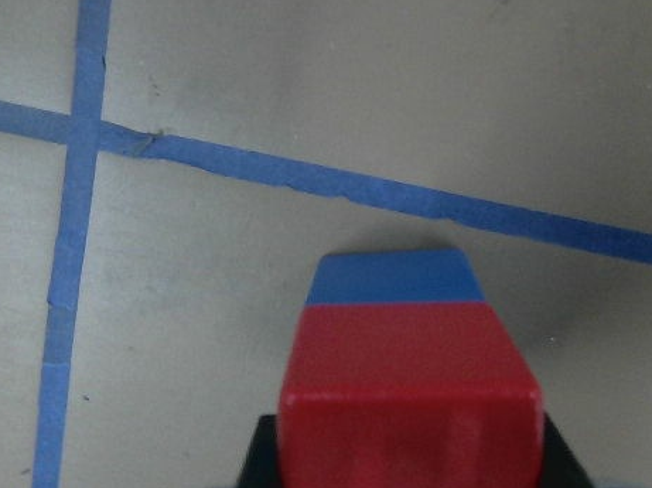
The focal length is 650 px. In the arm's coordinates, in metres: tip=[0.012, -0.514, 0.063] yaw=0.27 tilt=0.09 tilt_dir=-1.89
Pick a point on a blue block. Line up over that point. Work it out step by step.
Blue block: at (393, 277)
Where the gripper would land: (402, 452)
Error right in the image ≈ -0.002 m
Error up in the image ≈ 0.035 m
Image right, in the arm's axes = (cos(yaw), sin(yaw)) = (cos(0.27), sin(0.27)) = (0.964, 0.267)
Image up, in the arm's axes = (-sin(yaw), cos(yaw)) = (-0.267, 0.964)
Move = error right * image right + error up * image up = -0.002 * (0.964, 0.267) + 0.035 * (-0.267, 0.964) = (-0.011, 0.033) m
Target = tip + move = (0.012, -0.514) + (-0.011, 0.033) = (0.001, -0.481) m
Length of the move = sqrt((-0.011)^2 + 0.033^2) = 0.035 m
Already lined up (within 0.02 m)? 0.035 >= 0.02, so no
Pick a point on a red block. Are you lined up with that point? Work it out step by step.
Red block: at (415, 416)
Where the gripper would land: (402, 452)
Error right in the image ≈ 0.001 m
Error up in the image ≈ 0.028 m
Image right, in the arm's axes = (cos(yaw), sin(yaw)) = (cos(0.27), sin(0.27)) = (0.964, 0.267)
Image up, in the arm's axes = (-sin(yaw), cos(yaw)) = (-0.267, 0.964)
Move = error right * image right + error up * image up = 0.001 * (0.964, 0.267) + 0.028 * (-0.267, 0.964) = (-0.007, 0.027) m
Target = tip + move = (0.012, -0.514) + (-0.007, 0.027) = (0.005, -0.487) m
Length of the move = sqrt((-0.007)^2 + 0.027^2) = 0.028 m
Lined up (within 0.02 m)? 0.028 >= 0.02, so no
